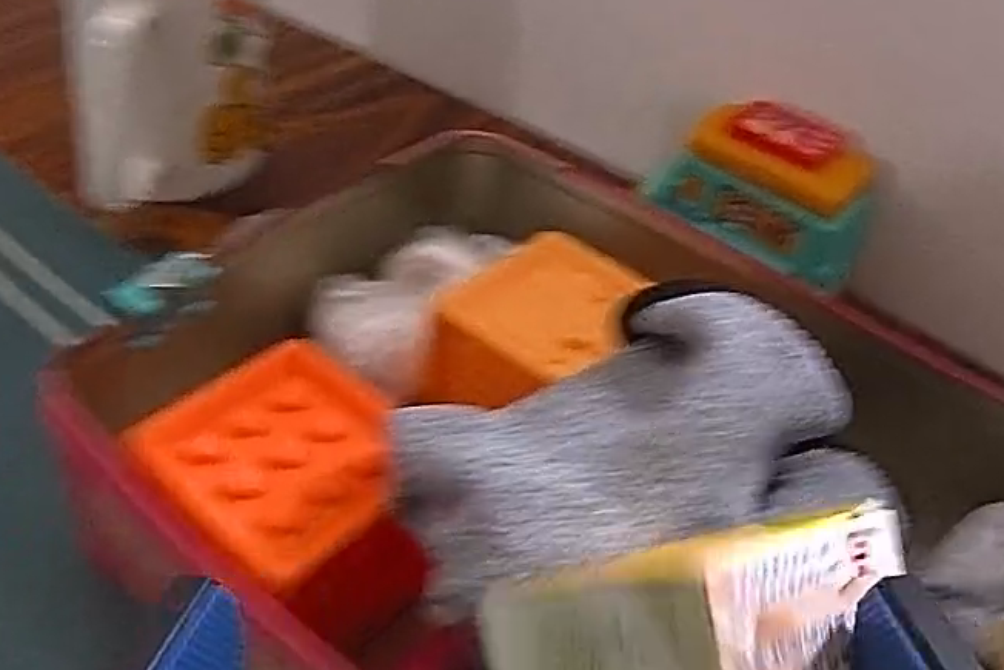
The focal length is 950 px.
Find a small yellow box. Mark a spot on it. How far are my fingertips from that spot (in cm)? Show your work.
Where the fingertips would meet: at (542, 576), depth ≈ 13.1 cm
Small yellow box: at (535, 313), depth ≈ 24.8 cm
Forward = object depth - fingertip depth = 24.8 - 13.1 = 11.7 cm
Right of the fingertips ≈ -0.2 cm
Down from the fingertips ≈ -3.9 cm
Distance = √(forward² + right² + down²) = √(11.7² + (-0.2)² + (-3.9)²) = 12.3 cm
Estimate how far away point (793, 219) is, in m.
0.334
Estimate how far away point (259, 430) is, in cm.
20.0
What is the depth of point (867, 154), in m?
0.349
